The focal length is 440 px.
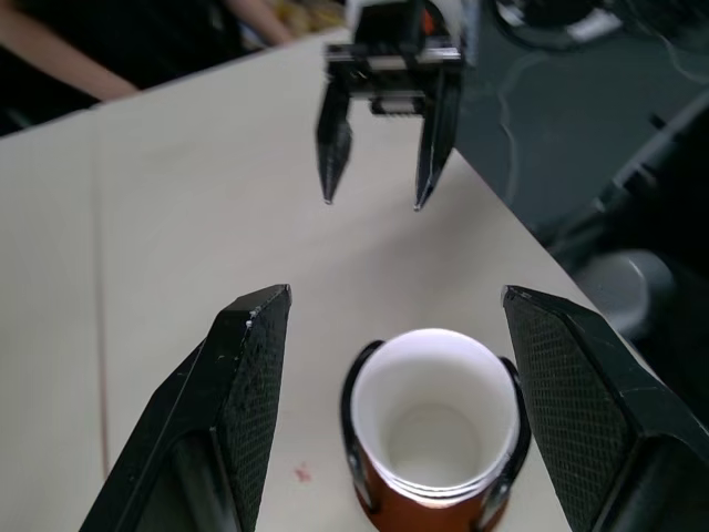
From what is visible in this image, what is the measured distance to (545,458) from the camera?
8.2 centimetres

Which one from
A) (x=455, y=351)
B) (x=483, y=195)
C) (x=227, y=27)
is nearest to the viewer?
(x=455, y=351)

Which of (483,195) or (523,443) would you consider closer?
(523,443)

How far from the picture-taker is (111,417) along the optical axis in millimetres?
329

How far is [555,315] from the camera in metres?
0.079

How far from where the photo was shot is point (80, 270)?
0.423 m

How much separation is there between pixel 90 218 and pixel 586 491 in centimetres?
52.1

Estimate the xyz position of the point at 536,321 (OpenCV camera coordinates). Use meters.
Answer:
(0.036, 0.011, 0.086)

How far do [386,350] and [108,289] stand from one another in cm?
30.7

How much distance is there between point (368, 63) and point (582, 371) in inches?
7.98

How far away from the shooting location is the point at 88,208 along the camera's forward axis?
477mm

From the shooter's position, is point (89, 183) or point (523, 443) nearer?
point (523, 443)

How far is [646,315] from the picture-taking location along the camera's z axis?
18.18 inches

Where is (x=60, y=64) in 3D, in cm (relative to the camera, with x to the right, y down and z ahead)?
(-57.4, -39.6, 84.5)

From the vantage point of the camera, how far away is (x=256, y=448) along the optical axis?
0.074m

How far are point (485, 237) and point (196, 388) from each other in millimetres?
357

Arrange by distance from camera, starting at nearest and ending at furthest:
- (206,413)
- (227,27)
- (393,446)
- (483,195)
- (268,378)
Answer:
(206,413) < (268,378) < (393,446) < (483,195) < (227,27)

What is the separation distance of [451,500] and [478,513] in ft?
0.209

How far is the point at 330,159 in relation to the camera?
0.842ft

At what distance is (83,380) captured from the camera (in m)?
0.350

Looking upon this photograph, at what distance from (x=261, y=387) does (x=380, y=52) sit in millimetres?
193

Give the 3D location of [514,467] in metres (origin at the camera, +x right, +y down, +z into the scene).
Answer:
(0.067, 0.084, 0.182)
